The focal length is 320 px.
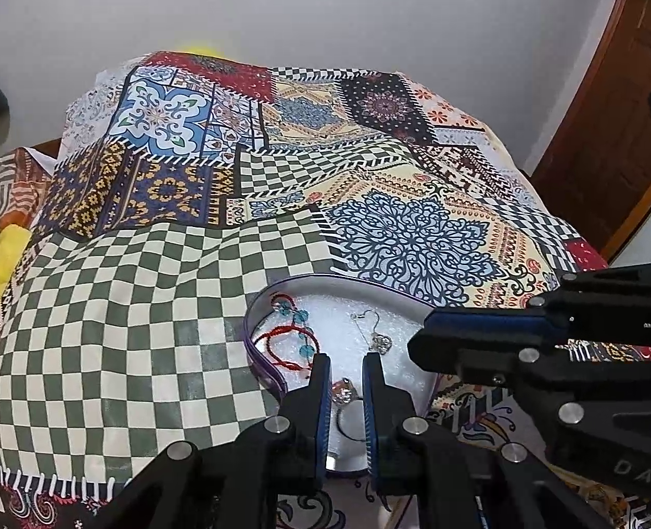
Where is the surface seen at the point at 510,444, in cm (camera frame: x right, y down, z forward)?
(4.6, 4.5, 6.1)

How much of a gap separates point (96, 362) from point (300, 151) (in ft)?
1.127

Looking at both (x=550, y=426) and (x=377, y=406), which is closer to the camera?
(x=550, y=426)

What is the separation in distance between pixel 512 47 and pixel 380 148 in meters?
1.573

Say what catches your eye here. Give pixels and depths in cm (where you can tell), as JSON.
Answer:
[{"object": "silver hook earring", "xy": [373, 330], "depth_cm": 16.2}, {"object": "red cord bracelet", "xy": [292, 336]}, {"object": "heart-shaped tin", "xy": [260, 358], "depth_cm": 14.2}, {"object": "patchwork bedspread", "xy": [130, 323], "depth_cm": 15.8}, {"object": "brown wooden door", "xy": [646, 87]}, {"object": "ring", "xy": [346, 396]}]

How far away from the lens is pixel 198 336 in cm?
16.5

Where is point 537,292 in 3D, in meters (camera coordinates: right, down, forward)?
(0.146, 0.018, 0.186)

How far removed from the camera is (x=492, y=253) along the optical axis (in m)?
0.216

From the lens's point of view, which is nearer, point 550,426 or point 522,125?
point 550,426

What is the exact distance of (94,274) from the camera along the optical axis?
0.168m

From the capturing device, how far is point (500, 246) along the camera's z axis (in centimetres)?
22.0

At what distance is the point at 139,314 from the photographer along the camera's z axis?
0.163 metres

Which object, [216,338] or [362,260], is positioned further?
[362,260]

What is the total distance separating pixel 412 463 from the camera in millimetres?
65

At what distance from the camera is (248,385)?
6.18 inches

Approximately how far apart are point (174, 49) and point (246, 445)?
131.4 centimetres

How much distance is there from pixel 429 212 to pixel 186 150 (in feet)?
0.889

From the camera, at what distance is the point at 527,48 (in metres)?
1.168
